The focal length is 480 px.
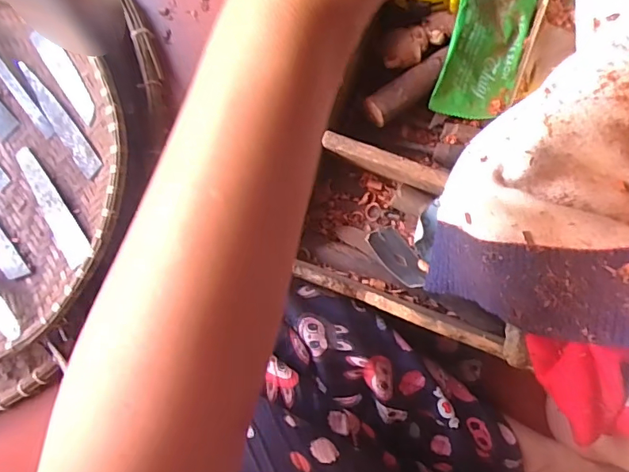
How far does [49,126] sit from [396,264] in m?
0.323

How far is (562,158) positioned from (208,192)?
187mm

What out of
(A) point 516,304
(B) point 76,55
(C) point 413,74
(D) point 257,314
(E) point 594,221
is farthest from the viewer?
(B) point 76,55

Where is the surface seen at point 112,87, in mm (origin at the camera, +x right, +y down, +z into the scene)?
(-167, -122, 396)

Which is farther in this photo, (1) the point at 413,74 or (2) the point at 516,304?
(1) the point at 413,74

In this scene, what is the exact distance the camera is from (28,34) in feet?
1.432

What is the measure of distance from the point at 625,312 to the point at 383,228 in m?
0.177

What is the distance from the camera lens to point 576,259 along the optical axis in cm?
24.0

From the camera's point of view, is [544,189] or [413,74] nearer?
[544,189]

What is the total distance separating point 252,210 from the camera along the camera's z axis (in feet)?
0.499

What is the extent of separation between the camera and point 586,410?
0.253 metres

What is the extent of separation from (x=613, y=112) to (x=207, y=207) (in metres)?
0.195

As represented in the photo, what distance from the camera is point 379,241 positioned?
0.366m

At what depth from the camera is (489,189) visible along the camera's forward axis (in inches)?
10.03

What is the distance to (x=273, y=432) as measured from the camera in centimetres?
28.4

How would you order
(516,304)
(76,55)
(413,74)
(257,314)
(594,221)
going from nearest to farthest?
(257,314), (594,221), (516,304), (413,74), (76,55)

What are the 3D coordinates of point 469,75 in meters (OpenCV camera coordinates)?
(0.118, -0.122, 0.365)

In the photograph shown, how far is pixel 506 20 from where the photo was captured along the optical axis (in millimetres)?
361

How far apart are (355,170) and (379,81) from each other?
0.077 meters

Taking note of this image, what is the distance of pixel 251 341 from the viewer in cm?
18.4

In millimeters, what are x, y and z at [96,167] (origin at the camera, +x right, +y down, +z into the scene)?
(-187, -59, 410)

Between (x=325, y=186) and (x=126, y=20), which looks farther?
(x=126, y=20)

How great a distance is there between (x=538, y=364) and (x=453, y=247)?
3.28 inches
